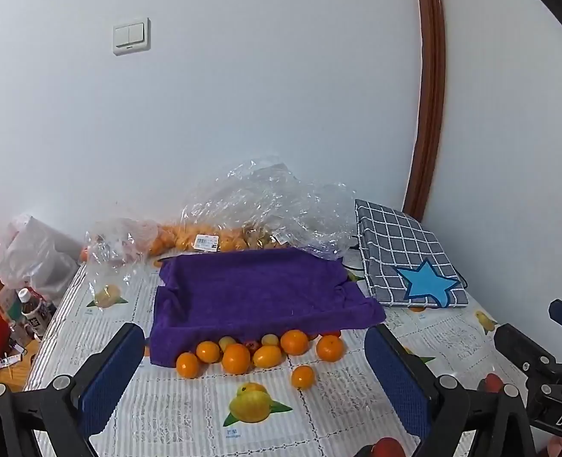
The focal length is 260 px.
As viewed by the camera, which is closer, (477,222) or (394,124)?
(477,222)

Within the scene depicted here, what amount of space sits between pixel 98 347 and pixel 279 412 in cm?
29.5

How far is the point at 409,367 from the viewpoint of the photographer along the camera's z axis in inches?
2.94

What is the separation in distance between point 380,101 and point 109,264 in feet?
2.577

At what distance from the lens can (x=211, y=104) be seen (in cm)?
55.7

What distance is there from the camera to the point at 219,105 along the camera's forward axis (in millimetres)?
564

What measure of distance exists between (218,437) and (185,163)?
57.4 cm

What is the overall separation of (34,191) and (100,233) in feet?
1.033

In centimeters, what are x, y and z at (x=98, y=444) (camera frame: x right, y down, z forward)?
(-21.4, 25.7, 17.7)

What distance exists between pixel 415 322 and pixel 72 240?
34.79 inches

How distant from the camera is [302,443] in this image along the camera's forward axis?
23.2 cm

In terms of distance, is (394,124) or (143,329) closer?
(143,329)

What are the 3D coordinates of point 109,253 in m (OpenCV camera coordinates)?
(-0.354, 0.046, 0.464)

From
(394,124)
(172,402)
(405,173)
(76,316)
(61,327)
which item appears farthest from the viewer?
(405,173)

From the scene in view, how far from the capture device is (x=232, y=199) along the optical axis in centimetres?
64.6

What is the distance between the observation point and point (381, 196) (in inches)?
31.32

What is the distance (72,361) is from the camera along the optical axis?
27.5 centimetres

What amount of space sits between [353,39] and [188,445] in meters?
0.872

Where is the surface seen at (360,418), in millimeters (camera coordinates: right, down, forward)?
(108, 235, 262)

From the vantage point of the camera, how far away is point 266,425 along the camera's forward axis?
0.252 m

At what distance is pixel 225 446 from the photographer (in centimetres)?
22.0

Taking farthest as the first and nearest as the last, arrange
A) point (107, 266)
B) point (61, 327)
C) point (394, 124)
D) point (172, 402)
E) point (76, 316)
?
point (394, 124)
point (107, 266)
point (76, 316)
point (61, 327)
point (172, 402)

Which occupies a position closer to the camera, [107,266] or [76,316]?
[76,316]
